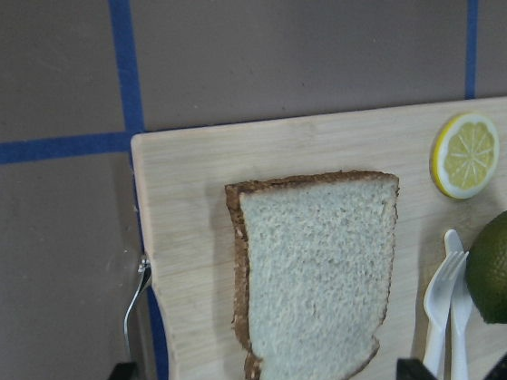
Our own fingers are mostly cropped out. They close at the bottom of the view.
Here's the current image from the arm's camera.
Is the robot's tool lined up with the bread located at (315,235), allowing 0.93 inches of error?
No.

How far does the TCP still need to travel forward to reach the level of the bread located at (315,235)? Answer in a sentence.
Measured along the approach axis, the fingertips are short of the bread located at (315,235) by 0.088 meters.

